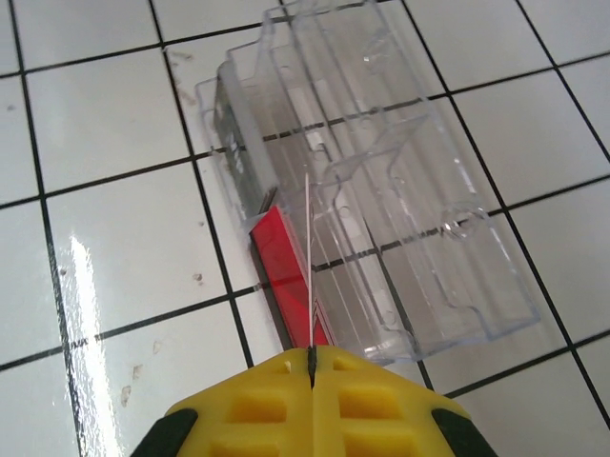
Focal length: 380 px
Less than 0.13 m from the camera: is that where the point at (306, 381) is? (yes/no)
yes
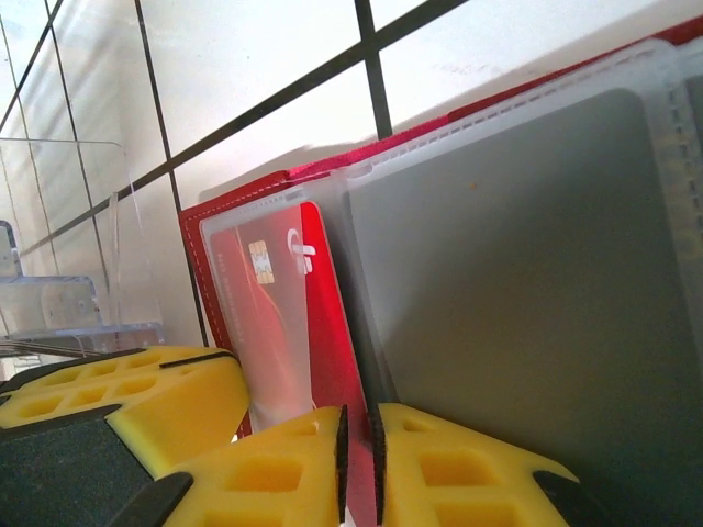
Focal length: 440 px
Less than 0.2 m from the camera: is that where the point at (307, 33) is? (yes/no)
yes
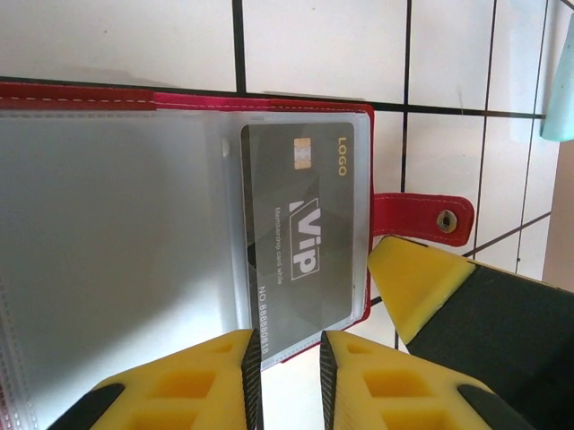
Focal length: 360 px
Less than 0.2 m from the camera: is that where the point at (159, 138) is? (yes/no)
yes
